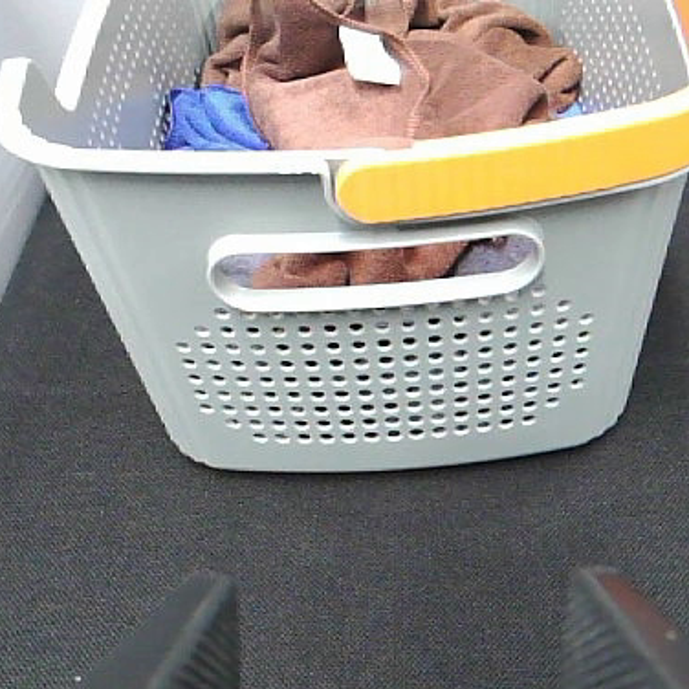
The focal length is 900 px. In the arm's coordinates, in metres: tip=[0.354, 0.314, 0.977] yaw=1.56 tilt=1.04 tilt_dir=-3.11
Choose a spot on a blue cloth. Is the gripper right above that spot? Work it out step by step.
Blue cloth: pixel (202, 120)
Going straight down, the gripper lands: below the image
Gap right in the image ≈ -0.115 m
Gap up in the image ≈ 0.382 m
Image right, in the arm's axes = (cos(yaw), sin(yaw)) = (cos(1.56), sin(1.56)) = (0.011, 1.000)
Image up, in the arm's axes = (-sin(yaw), cos(yaw)) = (-1.000, 0.011)
Move = gap right × image right + gap up × image up = -0.115 × (0.011, 1.000) + 0.382 × (-1.000, 0.011) = (-0.383, -0.111) m
New position = tip + move = (0.354, 0.314) + (-0.383, -0.111) = (-0.029, 0.203) m
Length of the move = √((-0.383)² + (-0.111)²) = 0.399 m
Lined up (within 0.02 m)? 0.399 ≥ 0.02, so no
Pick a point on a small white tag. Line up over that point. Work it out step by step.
Small white tag: pixel (372, 55)
Going straight down, the gripper lands: below the image
Gap right in the image ≈ -0.019 m
Gap up in the image ≈ 0.380 m
Image right, in the arm's axes = (cos(yaw), sin(yaw)) = (cos(1.56), sin(1.56)) = (0.011, 1.000)
Image up, in the arm's axes = (-sin(yaw), cos(yaw)) = (-1.000, 0.011)
Move = gap right × image right + gap up × image up = -0.019 × (0.011, 1.000) + 0.380 × (-1.000, 0.011) = (-0.380, -0.015) m
New position = tip + move = (0.354, 0.314) + (-0.380, -0.015) = (-0.026, 0.299) m
Length of the move = √((-0.380)² + (-0.015)²) = 0.380 m
Lined up before moving (within 0.02 m)? 0.380 ≥ 0.02, so no
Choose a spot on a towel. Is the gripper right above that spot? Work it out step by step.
Towel: pixel (418, 63)
Going straight down, the gripper lands: below the image
Gap right in the image ≈ 0.005 m
Gap up in the image ≈ 0.386 m
Image right, in the arm's axes = (cos(yaw), sin(yaw)) = (cos(1.56), sin(1.56)) = (0.011, 1.000)
Image up, in the arm's axes = (-sin(yaw), cos(yaw)) = (-1.000, 0.011)
Move = gap right × image right + gap up × image up = 0.005 × (0.011, 1.000) + 0.386 × (-1.000, 0.011) = (-0.386, 0.009) m
New position = tip + move = (0.354, 0.314) + (-0.386, 0.009) = (-0.032, 0.323) m
Length of the move = √((-0.386)² + 0.009²) = 0.386 m
Lined up (within 0.02 m)? 0.386 ≥ 0.02, so no
